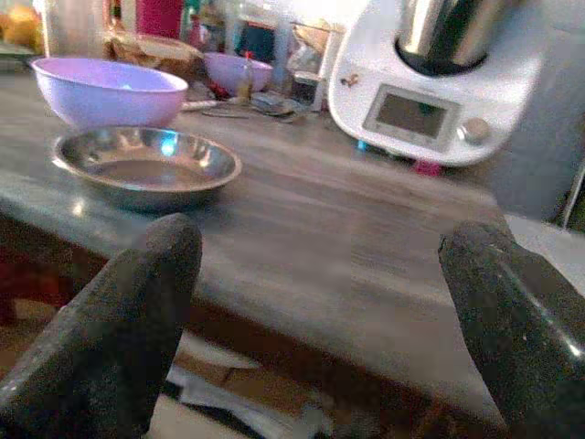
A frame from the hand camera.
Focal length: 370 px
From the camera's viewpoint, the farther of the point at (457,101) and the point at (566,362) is the point at (457,101).
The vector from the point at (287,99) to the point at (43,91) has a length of 44.6 cm.
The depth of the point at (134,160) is 31.3 cm.
